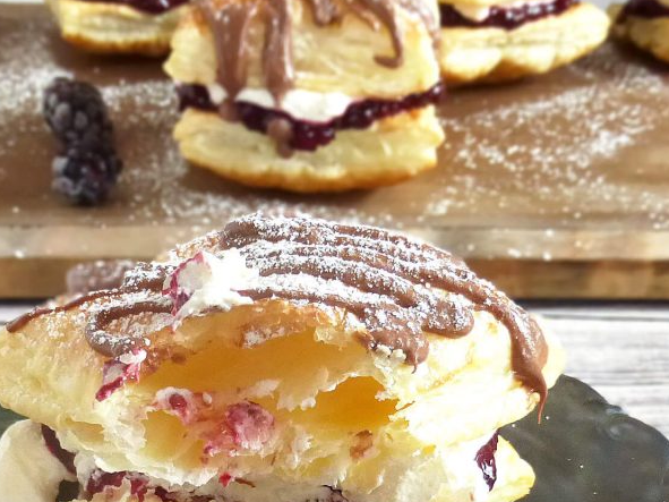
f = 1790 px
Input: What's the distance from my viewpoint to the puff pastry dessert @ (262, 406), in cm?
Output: about 32.7 cm
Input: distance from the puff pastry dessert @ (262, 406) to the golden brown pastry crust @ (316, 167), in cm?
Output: about 19.5 cm
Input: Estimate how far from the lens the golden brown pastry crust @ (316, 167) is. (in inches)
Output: about 19.9 in
